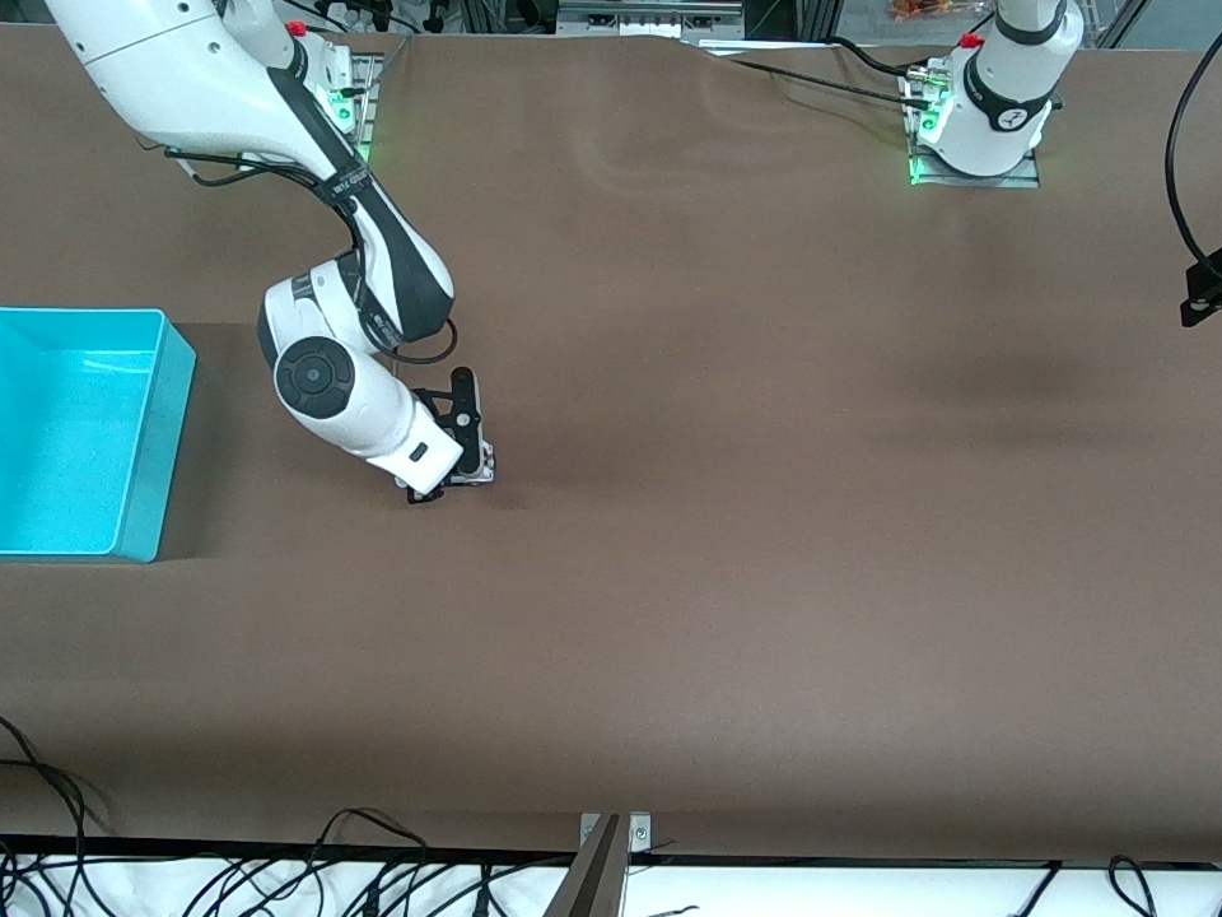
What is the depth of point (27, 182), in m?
1.252
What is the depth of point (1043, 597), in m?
1.047
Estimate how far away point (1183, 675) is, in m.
1.017
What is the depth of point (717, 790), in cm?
97.6
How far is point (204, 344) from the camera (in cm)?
116.3
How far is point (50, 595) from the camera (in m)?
1.047
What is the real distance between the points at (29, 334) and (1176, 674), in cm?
155.0
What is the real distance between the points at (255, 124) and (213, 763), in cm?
73.0
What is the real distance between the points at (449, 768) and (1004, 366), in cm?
89.9
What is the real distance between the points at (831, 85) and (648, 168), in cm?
32.8
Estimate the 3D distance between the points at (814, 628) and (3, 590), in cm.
102.3
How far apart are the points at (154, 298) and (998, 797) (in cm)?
129.1
